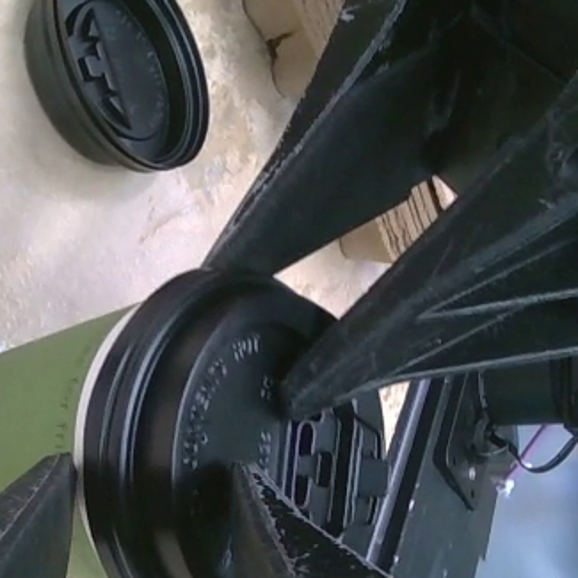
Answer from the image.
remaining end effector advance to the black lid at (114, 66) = 20 centimetres
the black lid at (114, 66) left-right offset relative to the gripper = left: 2 centimetres
